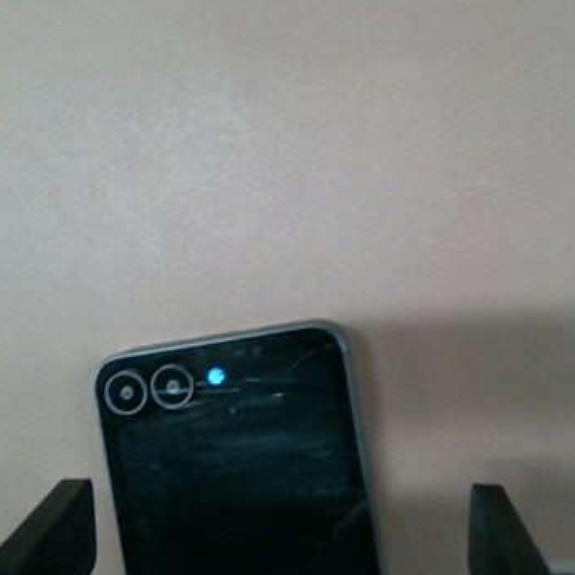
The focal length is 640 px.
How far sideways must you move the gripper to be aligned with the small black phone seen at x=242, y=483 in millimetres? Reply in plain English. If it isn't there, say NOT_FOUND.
The TCP must translate sideways to align with the small black phone seen at x=242, y=483, by 14 mm to the left.
